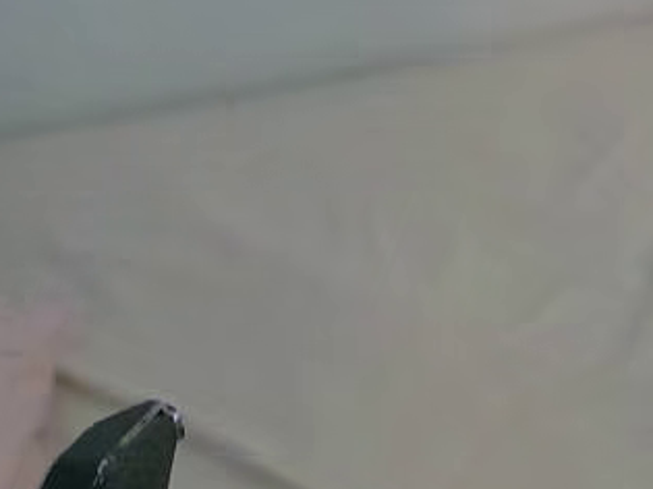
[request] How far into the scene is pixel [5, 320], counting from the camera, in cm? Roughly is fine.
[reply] 63
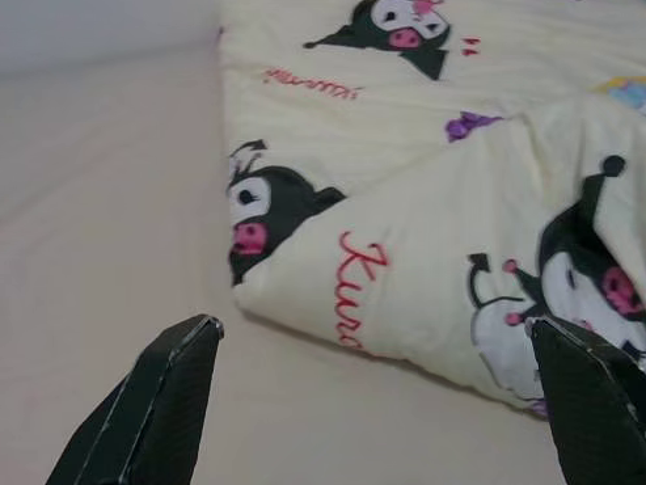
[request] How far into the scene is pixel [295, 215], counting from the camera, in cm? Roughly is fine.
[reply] 56
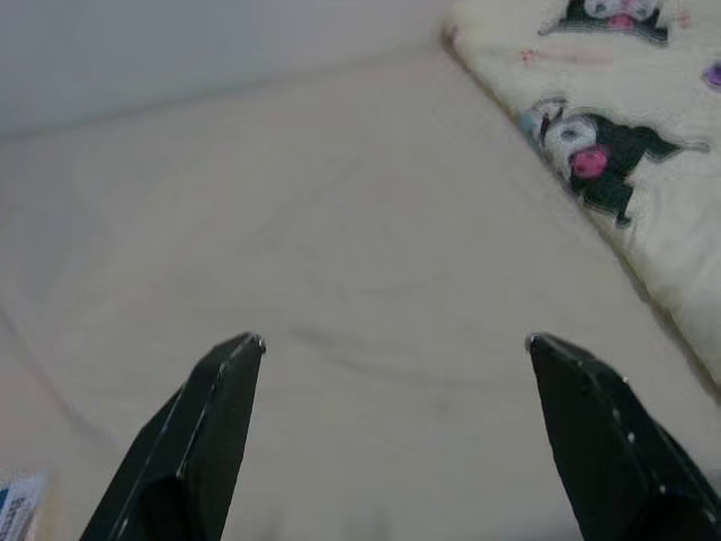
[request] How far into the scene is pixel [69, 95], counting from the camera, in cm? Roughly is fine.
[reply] 89
